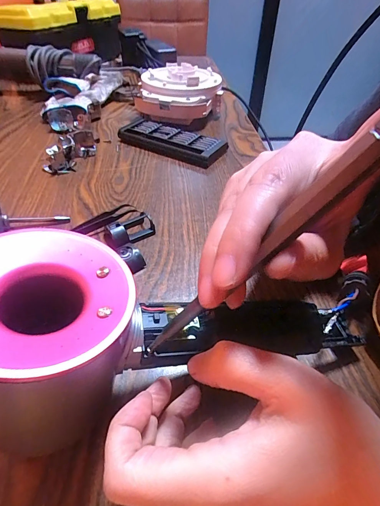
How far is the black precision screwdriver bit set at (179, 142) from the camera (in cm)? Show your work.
Endpoints: (122, 126), (220, 156)
Physical span ≈ 15.4 cm
Span in pixels = √((220 - 122)² + (156 - 126)²) = 102 px
Focal length ≈ 310 px
Depth = focal length × physical span / span in pixels = 310 × 15.4 / 102 = 46.8 cm
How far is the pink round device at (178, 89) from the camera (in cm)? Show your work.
Endpoints: (134, 98), (220, 98)
Physical span ≈ 14.9 cm
Span in pixels = 220 - 134 = 86 px
Depth = focal length × physical span / span in pixels = 310 × 14.9 / 86 = 53.7 cm
